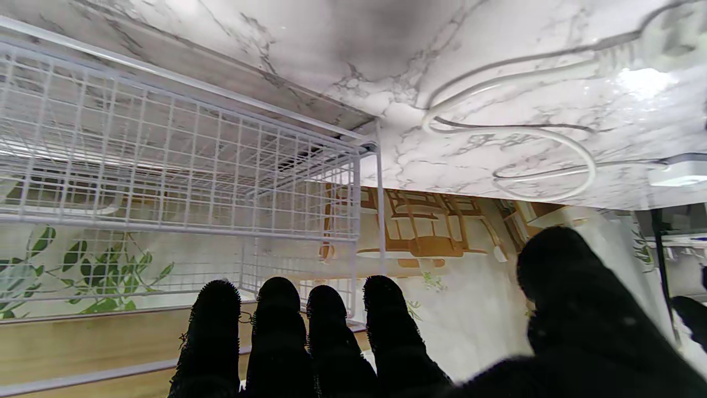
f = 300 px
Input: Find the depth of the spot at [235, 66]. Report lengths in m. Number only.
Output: 0.191
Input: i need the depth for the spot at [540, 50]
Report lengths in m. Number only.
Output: 0.177
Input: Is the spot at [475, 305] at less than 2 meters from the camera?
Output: yes
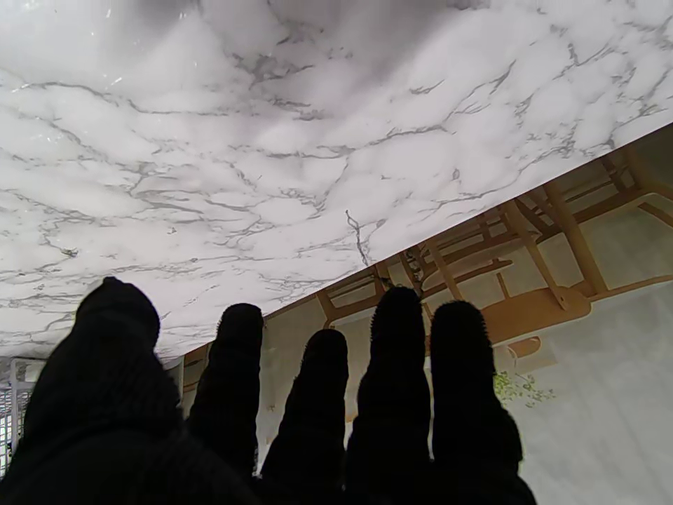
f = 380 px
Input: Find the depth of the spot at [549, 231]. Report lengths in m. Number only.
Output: 0.619
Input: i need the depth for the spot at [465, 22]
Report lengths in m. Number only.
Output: 0.174
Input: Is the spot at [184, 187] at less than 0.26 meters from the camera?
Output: yes
